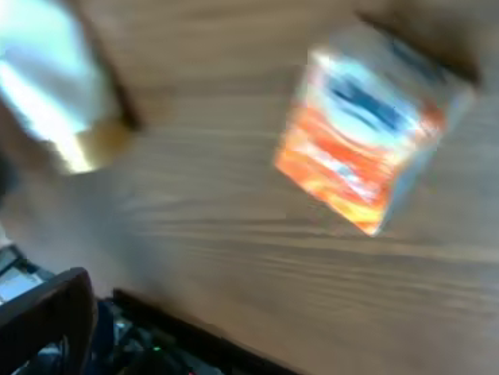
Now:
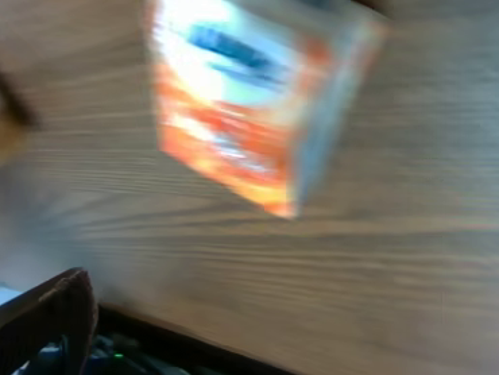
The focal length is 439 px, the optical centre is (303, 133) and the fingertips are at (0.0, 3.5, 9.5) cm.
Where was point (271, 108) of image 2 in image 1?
[388, 148]
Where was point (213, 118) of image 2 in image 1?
[338, 150]
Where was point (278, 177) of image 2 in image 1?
[377, 201]
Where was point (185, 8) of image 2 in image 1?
[338, 71]
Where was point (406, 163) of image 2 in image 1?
[473, 201]
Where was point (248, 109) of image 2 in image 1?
[369, 147]
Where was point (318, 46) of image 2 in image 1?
[431, 108]
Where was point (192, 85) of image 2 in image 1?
[326, 124]
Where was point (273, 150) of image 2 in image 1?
[379, 180]
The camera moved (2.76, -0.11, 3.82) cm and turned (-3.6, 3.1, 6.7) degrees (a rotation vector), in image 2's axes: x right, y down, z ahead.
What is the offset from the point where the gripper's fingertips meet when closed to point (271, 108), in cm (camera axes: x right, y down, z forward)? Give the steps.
Match in image 1: (388, 148)
Lens distortion: small
Without the rotation = (388, 148) rotated by (3.6, -3.1, -6.7) degrees = (363, 112)
Parallax in x = 363 - 271 = 92 px
Pixels from centre = 363 - 303 = 60 px
Depth = (focal length × move right - pixels from centre × move ahead) / parallax = (439 × 2.76 - 60 × 3.82) / 92 = (1211.64 - 229.2) / 92 = 982.44 / 92 = 10.7 cm
Right of the camera = (x - centre x) × depth / focal length = (271 - 303) × 10.7 / 439 = -0.8 cm
Down from the camera = (y - centre y) × depth / focal length = (108 - 133) × 10.7 / 439 = -0.6 cm
Offset = (right, down, depth) - fingertips = (-0.8, -0.6, 10.7) - (0.0, 3.5, 9.5) = (-0.8, -4.1, 1.2) cm
Is that point where the fingertips would close? no
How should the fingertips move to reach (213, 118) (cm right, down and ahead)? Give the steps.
Match in image 1: (338, 150)
Lens distortion: small
Without the rotation = (338, 150) rotated by (3.6, -3.1, -6.7) degrees = (314, 120)
Parallax in x = 314 - 213 = 101 px
Pixels from centre = 314 - 303 = 11 px
Depth = (focal length × move right - pixels from centre × move ahead) / parallax = (439 × 2.76 - 11 × 3.82) / 101 = (1211.64 - 42.02) / 101 = 1169.62 / 101 = 11.6 cm
Right of the camera = (x - centre x) × depth / focal length = (213 - 303) × 11.6 / 439 = -2.4 cm
Down from the camera = (y - centre y) × depth / focal length = (118 - 133) × 11.6 / 439 = -0.4 cm
Offset = (right, down, depth) - fingertips = (-2.4, -0.4, 11.6) - (0.0, 3.5, 9.5) = (-2.4, -3.9, 2.1) cm
Is that point where the fingertips would close? no
